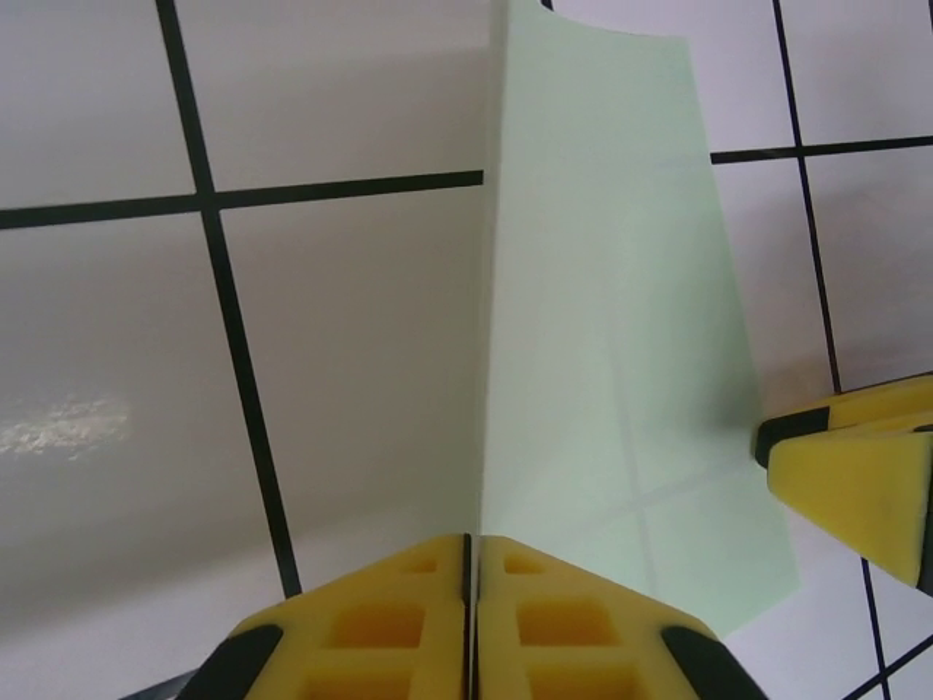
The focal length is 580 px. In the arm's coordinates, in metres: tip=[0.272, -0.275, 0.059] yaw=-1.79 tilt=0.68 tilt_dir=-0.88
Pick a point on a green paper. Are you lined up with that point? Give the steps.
Green paper: pixel (623, 407)
Where the gripper would land if lowered straight down: (377, 505)
Offset right in the image: about 0.075 m
Offset up in the image: about 0.023 m
Image right, in the arm's axes = (cos(yaw), sin(yaw)) = (cos(-1.79), sin(-1.79)) = (-0.217, -0.976)
Image up, in the arm's axes = (-sin(yaw), cos(yaw)) = (0.976, -0.217)
Move = offset right * image right + offset up * image up = 0.075 * (-0.217, -0.976) + 0.023 * (0.976, -0.217) = (0.006, -0.078) m
Goal = tip + move = (0.272, -0.275) + (0.006, -0.078) = (0.278, -0.353) m
Distance to move = sqrt(0.006^2 + (-0.078)^2) = 0.078 m
Lined up (within 0.02 m)? 0.078 >= 0.02, so no
